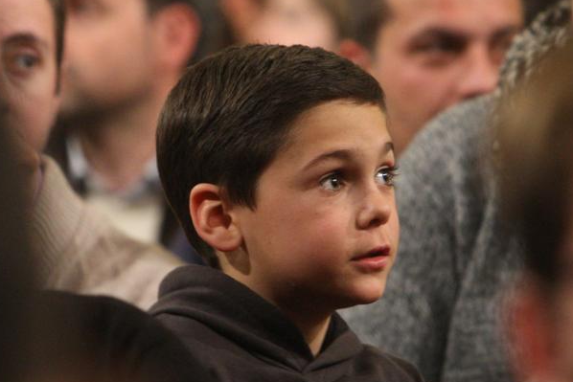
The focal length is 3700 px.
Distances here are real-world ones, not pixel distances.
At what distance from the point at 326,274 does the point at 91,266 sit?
0.87 m

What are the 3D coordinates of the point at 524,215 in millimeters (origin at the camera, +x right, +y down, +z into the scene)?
(134, 14, 2093)

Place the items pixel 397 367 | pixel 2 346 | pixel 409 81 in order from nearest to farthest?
pixel 2 346
pixel 397 367
pixel 409 81

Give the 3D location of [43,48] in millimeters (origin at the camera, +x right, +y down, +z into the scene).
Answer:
(-397, -233, 6064)

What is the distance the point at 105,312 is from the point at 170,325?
1058 millimetres

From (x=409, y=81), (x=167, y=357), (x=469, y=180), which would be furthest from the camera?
(x=409, y=81)

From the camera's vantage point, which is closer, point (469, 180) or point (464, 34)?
point (469, 180)

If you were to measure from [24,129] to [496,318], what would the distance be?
32.0 inches

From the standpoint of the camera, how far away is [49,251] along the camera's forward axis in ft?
17.9

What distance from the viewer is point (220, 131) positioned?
5.00 m

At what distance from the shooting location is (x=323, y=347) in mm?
4973

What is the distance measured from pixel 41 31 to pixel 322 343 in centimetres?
128

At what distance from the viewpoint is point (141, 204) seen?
8414 millimetres

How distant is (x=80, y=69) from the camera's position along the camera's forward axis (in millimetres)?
8875

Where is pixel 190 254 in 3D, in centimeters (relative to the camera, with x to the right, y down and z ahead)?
(-18, 12, 710)

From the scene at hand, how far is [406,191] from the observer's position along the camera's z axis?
236 inches

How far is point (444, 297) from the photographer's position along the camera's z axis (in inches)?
230

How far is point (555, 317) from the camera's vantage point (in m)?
2.06

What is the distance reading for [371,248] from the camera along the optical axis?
4879mm

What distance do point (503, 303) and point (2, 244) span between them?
4.18 metres

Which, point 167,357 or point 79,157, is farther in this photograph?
point 79,157

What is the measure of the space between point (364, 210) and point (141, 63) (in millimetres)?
4159

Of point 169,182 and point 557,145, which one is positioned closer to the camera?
point 557,145
